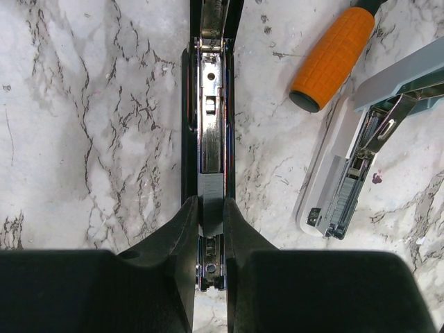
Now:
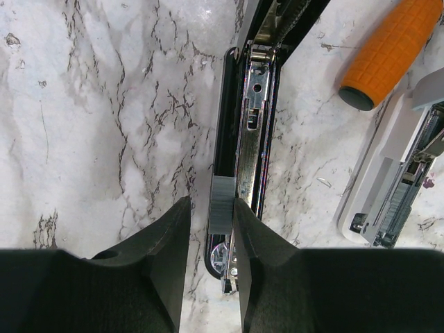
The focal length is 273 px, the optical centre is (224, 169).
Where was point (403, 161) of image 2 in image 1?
[348, 157]
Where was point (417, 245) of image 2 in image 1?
[370, 237]
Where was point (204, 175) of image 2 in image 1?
[168, 175]
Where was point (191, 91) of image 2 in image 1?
[154, 96]
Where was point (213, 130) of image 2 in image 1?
[175, 132]
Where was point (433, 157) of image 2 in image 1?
[373, 153]
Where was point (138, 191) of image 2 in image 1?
[104, 191]
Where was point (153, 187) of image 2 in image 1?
[119, 187]
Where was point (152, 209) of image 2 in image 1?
[118, 208]
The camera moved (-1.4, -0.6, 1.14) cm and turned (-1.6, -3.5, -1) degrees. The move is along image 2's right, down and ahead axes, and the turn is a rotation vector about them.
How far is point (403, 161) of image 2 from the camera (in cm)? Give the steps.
Same point in image 1: (348, 157)
Lens distortion: small
With the camera's turn undone = (348, 157) rotated by (1.6, 3.5, 1) degrees = (369, 151)
Shift in x = 369 - 403 = -34 px
Pixels from centre = 369 - 224 = 145 px
Depth = (focal length × move right - pixels from centre × move ahead) / shift = (273 × (-1.4) - 145 × 1.14) / (-34) = (-382.2 - 165.3) / (-34) = -547.5 / (-34) = 16.1 cm
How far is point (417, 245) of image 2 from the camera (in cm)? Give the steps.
Same point in image 1: (370, 237)
Lens distortion: small
With the camera's turn undone = (370, 237) rotated by (1.6, 3.5, 1) degrees = (390, 234)
Shift in x = 390 - 417 = -27 px
Pixels from centre = 390 - 224 = 166 px
Depth = (focal length × move right - pixels from centre × move ahead) / shift = (273 × (-1.4) - 166 × 1.14) / (-27) = (-382.2 - 189.24) / (-27) = -571.44 / (-27) = 21.2 cm
